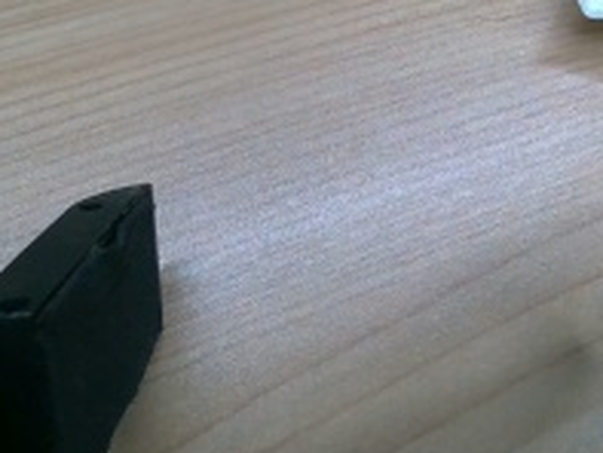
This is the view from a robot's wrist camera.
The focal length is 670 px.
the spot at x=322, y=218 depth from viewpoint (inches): 4.4
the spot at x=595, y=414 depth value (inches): 4.0
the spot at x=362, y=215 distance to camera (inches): 4.4
